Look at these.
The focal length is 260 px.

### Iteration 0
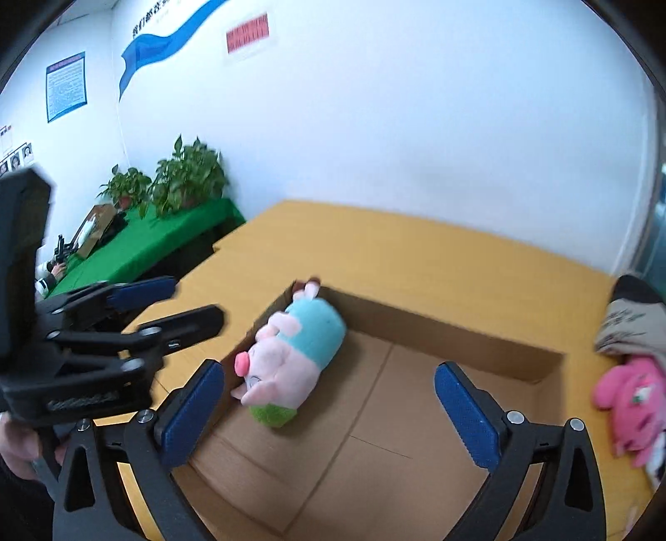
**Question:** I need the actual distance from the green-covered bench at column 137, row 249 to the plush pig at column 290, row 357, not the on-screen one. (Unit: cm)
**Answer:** 98.9


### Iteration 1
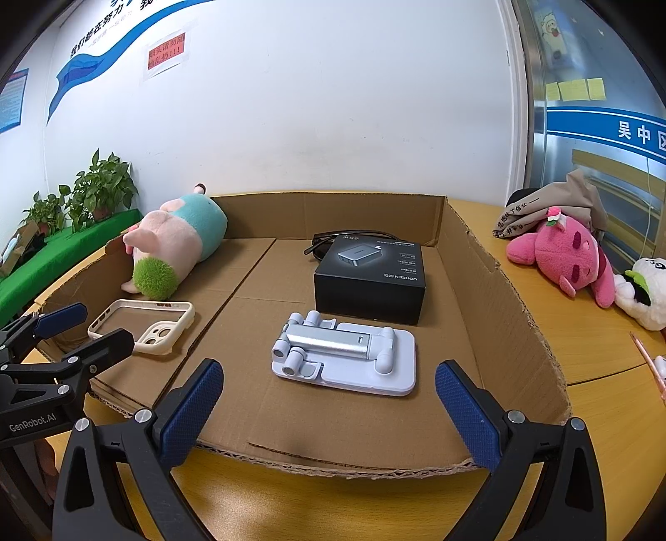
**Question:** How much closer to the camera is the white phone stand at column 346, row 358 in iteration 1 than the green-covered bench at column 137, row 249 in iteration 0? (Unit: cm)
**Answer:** 67.9

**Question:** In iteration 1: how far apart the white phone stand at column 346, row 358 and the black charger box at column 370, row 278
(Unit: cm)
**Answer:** 7.6

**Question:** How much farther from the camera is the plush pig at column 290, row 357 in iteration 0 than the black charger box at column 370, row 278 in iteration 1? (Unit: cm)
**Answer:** 7.5

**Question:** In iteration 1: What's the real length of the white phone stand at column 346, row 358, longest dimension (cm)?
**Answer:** 10.8

